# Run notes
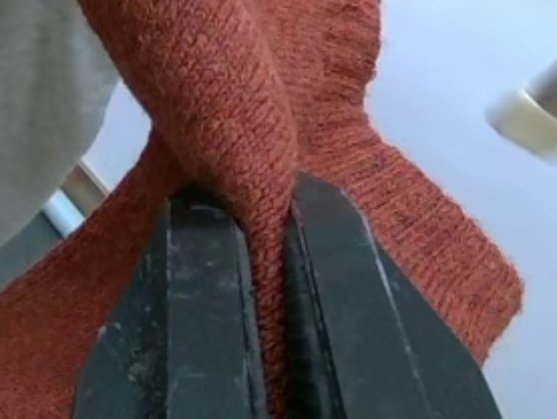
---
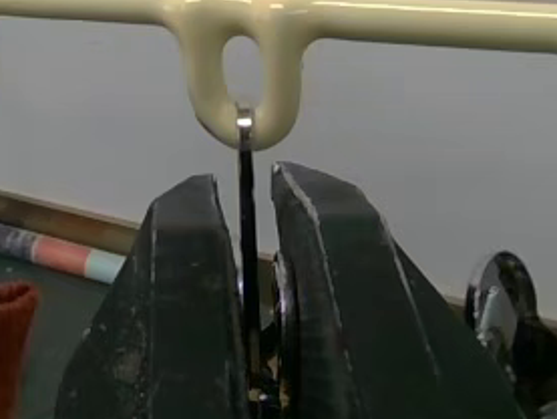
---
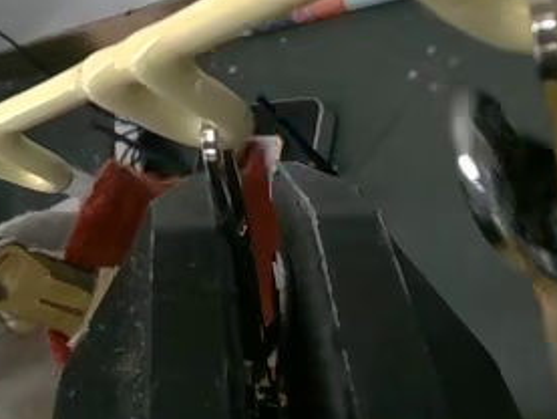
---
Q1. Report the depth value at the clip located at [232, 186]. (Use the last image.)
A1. 9.0 centimeters

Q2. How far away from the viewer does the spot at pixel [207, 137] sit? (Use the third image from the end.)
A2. 8.5 centimeters

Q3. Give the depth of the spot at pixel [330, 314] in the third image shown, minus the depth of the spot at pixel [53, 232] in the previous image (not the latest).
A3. -112.0 centimeters

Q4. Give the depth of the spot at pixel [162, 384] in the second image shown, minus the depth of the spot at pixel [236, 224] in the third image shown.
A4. -2.1 centimeters

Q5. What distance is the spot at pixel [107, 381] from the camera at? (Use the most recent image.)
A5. 6.5 centimeters

